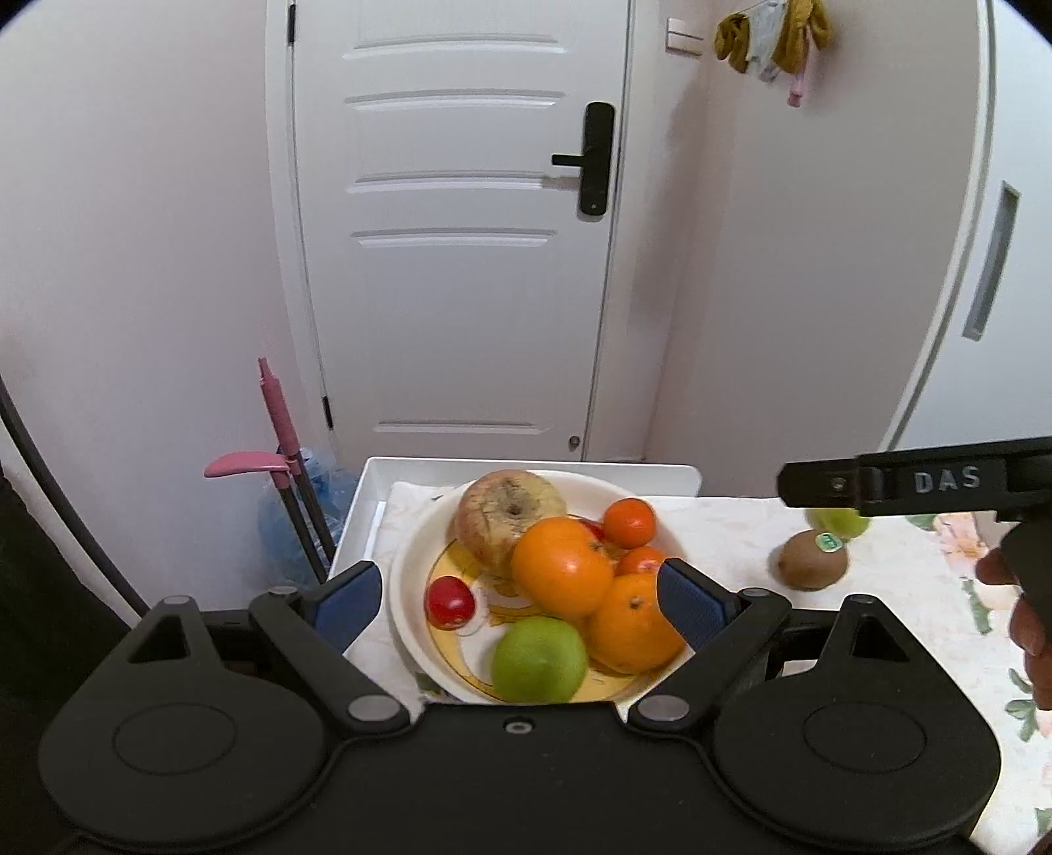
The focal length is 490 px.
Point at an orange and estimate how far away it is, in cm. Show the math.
Position in the image: (560, 565)
Edges: (523, 534), (602, 600)
Size in pixels = √((602 - 523)² + (600 - 534)²) = 103 px
True size ≈ 5.5 cm
Distance = focal length · true size / size in pixels = 490 · 5.5 / 103 = 26.2 cm
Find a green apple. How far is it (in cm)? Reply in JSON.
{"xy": [542, 657], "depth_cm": 23.4}
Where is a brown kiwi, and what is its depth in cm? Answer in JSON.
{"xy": [812, 559], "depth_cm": 31.9}
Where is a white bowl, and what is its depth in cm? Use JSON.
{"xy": [590, 497], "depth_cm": 37.5}
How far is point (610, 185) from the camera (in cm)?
100.6
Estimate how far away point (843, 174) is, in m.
0.477
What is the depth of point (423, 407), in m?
1.382
